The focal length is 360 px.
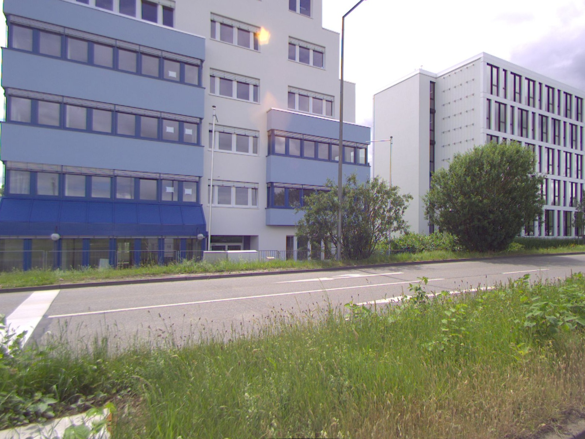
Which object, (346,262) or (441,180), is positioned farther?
(441,180)

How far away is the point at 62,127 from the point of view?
20.1m

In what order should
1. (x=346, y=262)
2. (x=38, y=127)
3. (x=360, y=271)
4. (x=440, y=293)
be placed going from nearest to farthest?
(x=440, y=293), (x=360, y=271), (x=346, y=262), (x=38, y=127)

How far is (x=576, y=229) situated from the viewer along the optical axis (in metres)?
45.4

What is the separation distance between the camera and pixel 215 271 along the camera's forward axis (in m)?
10.9

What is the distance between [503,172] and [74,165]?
75.3 feet

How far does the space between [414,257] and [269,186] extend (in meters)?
13.3

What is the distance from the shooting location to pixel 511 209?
731 inches

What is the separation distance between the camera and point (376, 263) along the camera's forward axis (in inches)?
552

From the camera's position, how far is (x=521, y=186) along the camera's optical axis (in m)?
18.5

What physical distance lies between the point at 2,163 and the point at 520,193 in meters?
27.0

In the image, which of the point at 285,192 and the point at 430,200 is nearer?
the point at 430,200

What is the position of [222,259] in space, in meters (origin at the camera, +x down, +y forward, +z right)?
(1.32, 12.47, -2.39)

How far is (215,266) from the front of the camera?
1163cm

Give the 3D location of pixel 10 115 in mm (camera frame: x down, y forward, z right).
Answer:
(-5179, 19138, -14535)

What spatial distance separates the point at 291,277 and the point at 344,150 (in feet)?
70.1

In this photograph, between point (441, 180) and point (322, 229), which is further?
point (441, 180)

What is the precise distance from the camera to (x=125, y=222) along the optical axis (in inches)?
805

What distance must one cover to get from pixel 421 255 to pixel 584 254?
1011cm

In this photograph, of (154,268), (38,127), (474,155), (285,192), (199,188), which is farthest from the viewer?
(285,192)

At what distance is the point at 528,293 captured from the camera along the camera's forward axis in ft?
13.3

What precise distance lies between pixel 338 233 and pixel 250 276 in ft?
16.3

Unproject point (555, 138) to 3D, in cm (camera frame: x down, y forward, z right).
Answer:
(-944, 4272, 3203)
